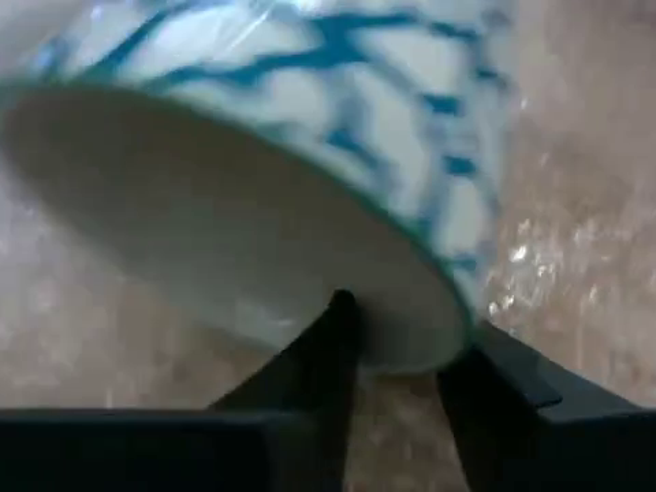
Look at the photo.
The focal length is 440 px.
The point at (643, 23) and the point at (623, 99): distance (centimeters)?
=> 4.3 cm
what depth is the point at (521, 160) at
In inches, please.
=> 4.7 in
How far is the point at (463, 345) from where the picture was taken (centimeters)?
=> 8.0 cm
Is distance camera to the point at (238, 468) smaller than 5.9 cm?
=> yep
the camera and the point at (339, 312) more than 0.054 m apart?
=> yep
